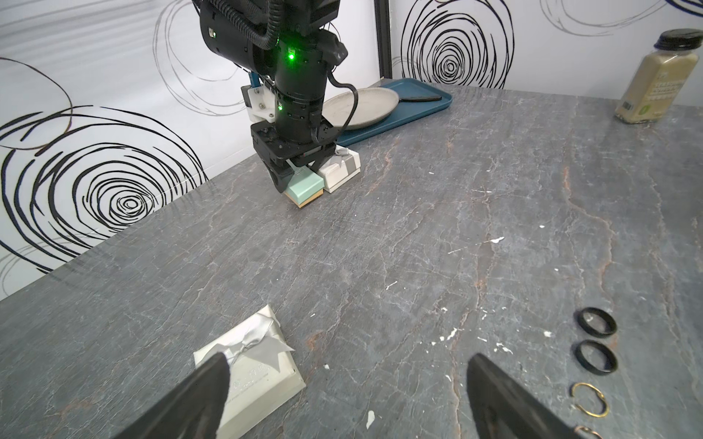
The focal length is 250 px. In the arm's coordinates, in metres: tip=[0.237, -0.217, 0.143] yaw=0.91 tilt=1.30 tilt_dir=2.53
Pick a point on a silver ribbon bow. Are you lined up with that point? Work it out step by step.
Silver ribbon bow: pixel (268, 349)
Spot straight below the gripper: (383, 433)
Offset right in the picture ≈ -0.089 m
Offset up in the picture ≈ 0.050 m
Picture right, in the arm's axes = (cos(yaw), sin(yaw)) = (cos(0.91), sin(0.91)) = (0.614, 0.790)
Picture up, in the arm's axes = (-sin(yaw), cos(yaw)) = (-0.790, 0.614)
Move = offset right · picture right + offset up · picture up = -0.089 · (0.614, 0.790) + 0.050 · (-0.790, 0.614) = (-0.094, -0.040) m
Target = tip + move = (0.237, -0.217) + (-0.094, -0.040) = (0.143, -0.257) m
Distance to move = √((-0.094)² + (-0.040)²) = 0.102 m
Lined up (within 0.02 m)? 0.102 ≥ 0.02, so no
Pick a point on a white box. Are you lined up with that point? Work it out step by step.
White box: pixel (341, 172)
Spot straight below the gripper: (383, 433)
Offset right in the picture ≈ -0.036 m
Offset up in the picture ≈ 0.318 m
Picture right, in the arm's axes = (cos(yaw), sin(yaw)) = (cos(0.91), sin(0.91)) = (0.614, 0.790)
Picture up, in the arm's axes = (-sin(yaw), cos(yaw)) = (-0.790, 0.614)
Move = offset right · picture right + offset up · picture up = -0.036 · (0.614, 0.790) + 0.318 · (-0.790, 0.614) = (-0.273, 0.167) m
Target = tip + move = (0.237, -0.217) + (-0.273, 0.167) = (-0.036, -0.050) m
Distance to move = √((-0.273)² + 0.167²) = 0.320 m
Lined up (within 0.02 m)? 0.320 ≥ 0.02, so no
